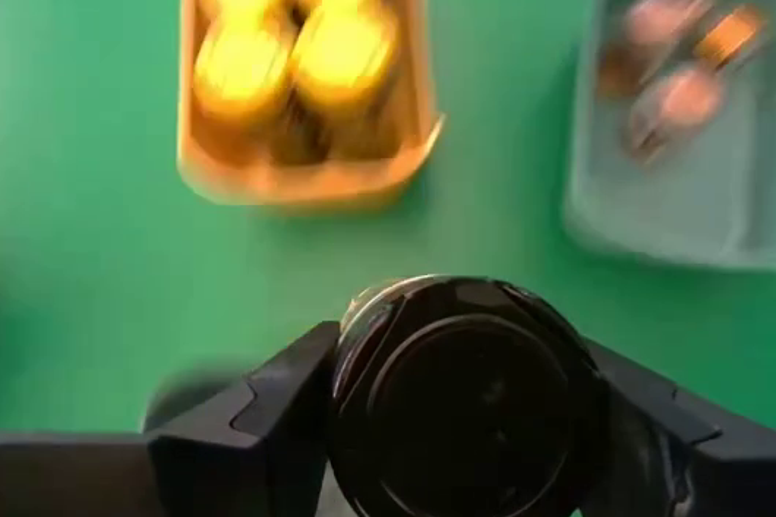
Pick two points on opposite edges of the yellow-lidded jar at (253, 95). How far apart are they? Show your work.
Actual size ≈ 4.5 cm
Opposite edges: (204, 110), (291, 85)
Size in pixels = √((291 − 204)² + (110 − 85)²) = 91 px
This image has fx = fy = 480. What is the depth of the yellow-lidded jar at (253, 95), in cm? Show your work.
Distance from the camera = focal length × actual size / size in pixels = 480 × 4.5 / 91 = 23.7 cm
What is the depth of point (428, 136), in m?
0.264
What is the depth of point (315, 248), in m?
0.330
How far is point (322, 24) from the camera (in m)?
0.232
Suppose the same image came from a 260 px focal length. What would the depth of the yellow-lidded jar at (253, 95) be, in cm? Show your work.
Distance from the camera = focal length × actual size / size in pixels = 260 × 4.5 / 91 = 12.9 cm
